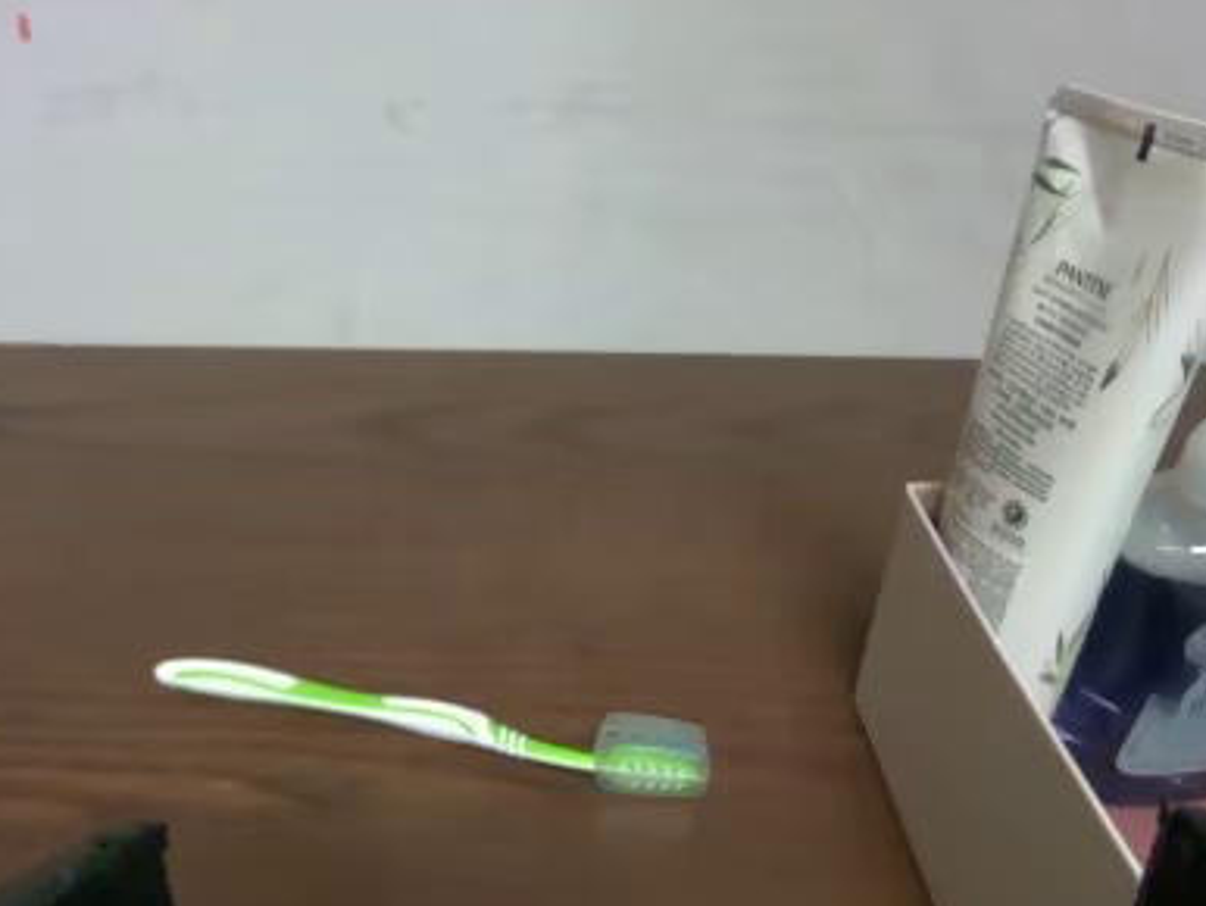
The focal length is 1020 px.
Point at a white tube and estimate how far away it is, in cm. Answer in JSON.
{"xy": [1154, 182], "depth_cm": 23.6}
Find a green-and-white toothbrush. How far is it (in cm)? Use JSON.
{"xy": [648, 760], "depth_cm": 31.9}
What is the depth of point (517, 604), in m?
0.404
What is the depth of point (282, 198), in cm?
54.9
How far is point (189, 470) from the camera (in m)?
0.471
